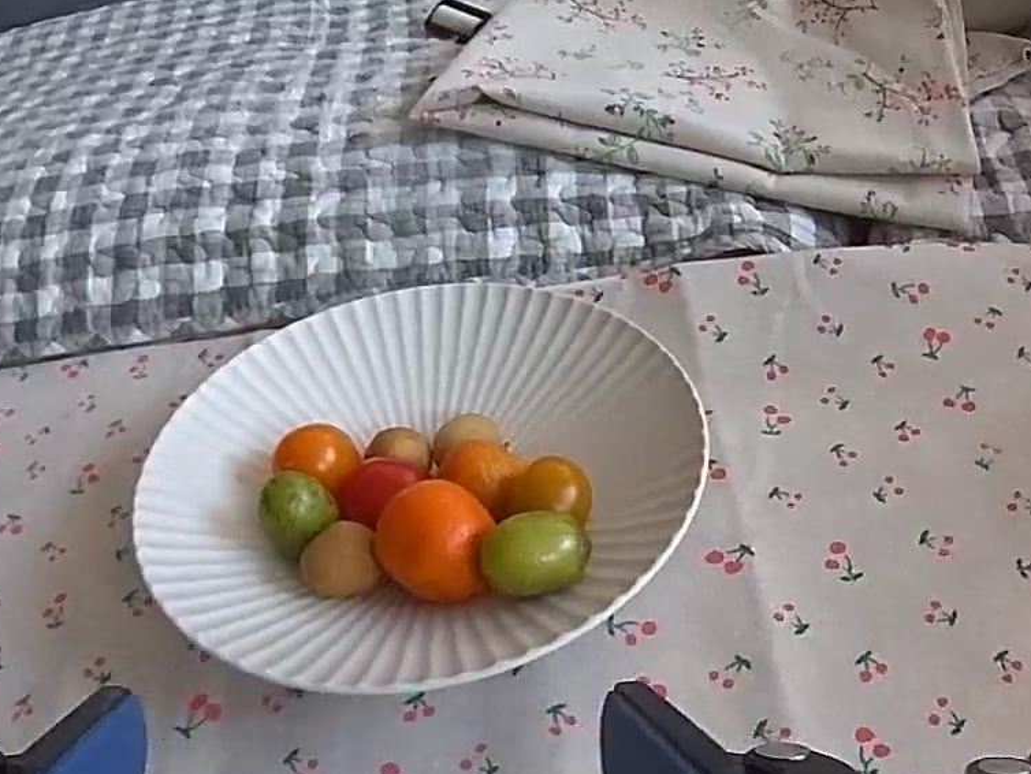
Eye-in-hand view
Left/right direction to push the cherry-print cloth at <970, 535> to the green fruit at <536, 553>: left.
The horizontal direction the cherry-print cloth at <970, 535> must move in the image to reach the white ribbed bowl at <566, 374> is left.
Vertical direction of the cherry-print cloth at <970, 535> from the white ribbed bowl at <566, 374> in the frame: down
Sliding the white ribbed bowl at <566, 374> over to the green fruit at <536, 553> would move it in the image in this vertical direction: down.
